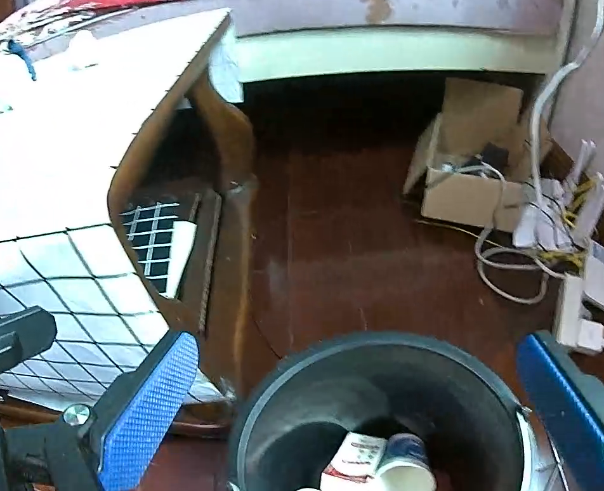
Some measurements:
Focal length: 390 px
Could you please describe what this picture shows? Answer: A gripper with blue-padded fingers is held over a dark round bin with some discarded items in it, on a reddish-brown floor beside a wooden table, with a cardboard box and tangled cables in the background.
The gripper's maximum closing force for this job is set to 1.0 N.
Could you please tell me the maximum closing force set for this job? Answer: 1.0 N
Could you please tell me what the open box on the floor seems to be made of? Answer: Brown cardboard
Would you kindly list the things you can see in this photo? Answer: There is a round dark bin with paper cups or similar items inside, a wooden table with a white cover, an open cardboard box, white cables, a bed or similar low furniture, and blue-padded gripper fingers.
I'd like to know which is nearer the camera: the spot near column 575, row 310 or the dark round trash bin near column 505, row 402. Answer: dark round trash bin
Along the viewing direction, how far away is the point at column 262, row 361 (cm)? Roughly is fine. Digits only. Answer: 60
